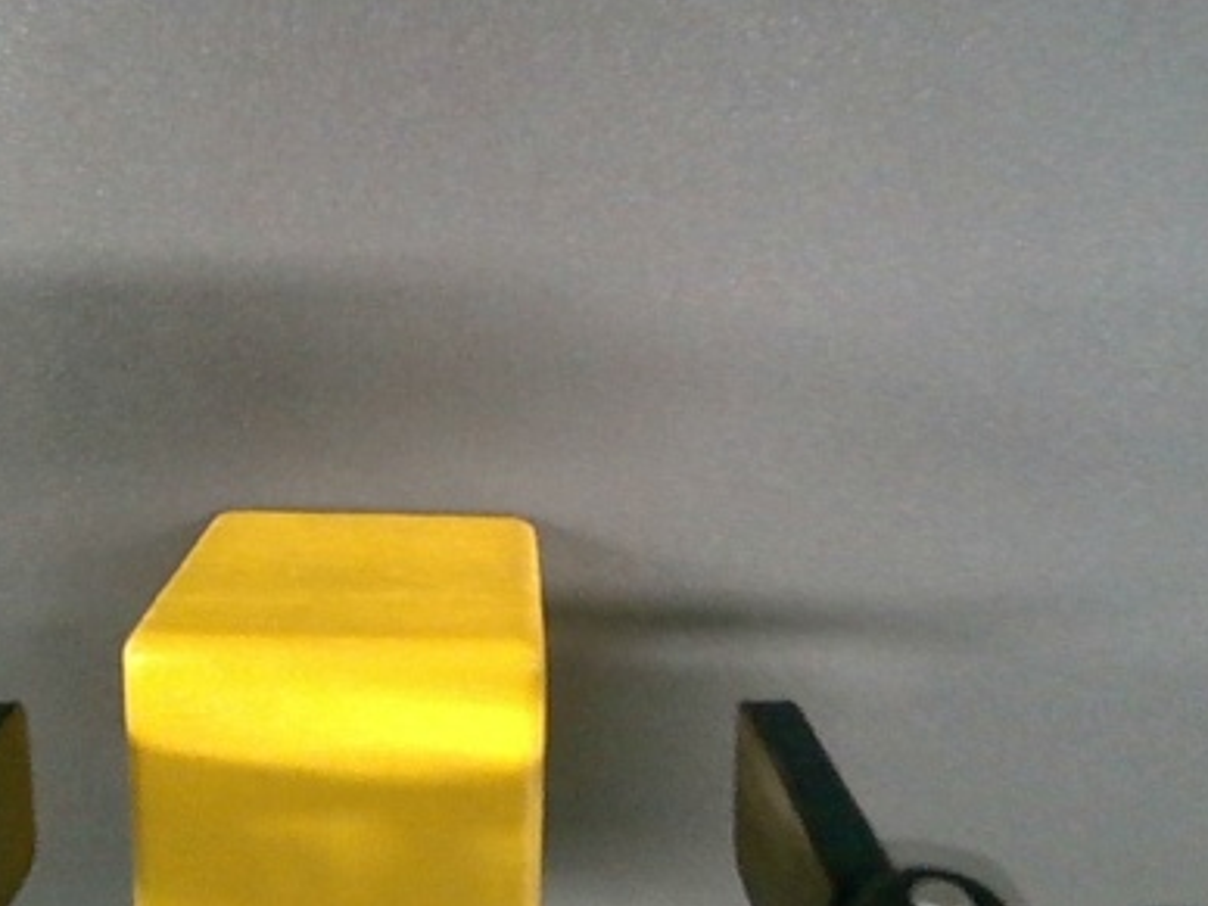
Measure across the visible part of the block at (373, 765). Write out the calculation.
Actual span ~ 4.6 cm
Edge pixels: (132, 765), (543, 765)
Apparent span = 543 - 132 = 411 px
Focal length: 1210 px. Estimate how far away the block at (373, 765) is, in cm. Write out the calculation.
Depth = focal length * actual span / apparent span = 1210 * 4.6 / 411 = 13.5 cm
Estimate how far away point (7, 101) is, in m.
0.18
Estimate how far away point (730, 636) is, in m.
0.19
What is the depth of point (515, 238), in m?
0.18
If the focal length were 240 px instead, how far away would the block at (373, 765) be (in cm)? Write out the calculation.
Depth = focal length * actual span / apparent span = 240 * 4.6 / 411 = 2.7 cm
